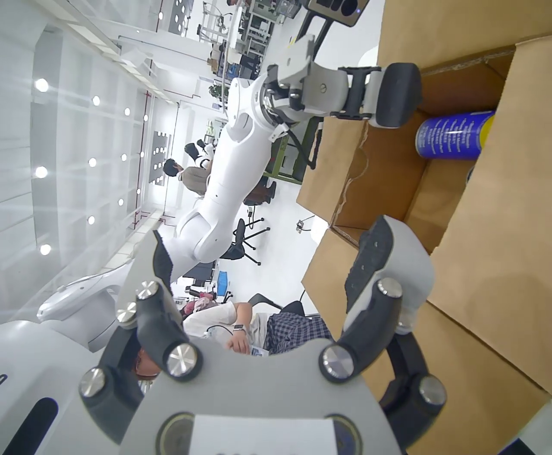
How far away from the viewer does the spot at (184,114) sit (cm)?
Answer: 544.3 cm
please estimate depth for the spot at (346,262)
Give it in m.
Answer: 0.304 m
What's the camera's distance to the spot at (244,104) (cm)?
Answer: 29.4 cm
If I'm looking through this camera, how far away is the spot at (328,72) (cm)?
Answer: 19.7 cm
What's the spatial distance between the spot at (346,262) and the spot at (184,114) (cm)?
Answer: 635.5 cm
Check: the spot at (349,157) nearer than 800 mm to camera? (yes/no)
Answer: yes
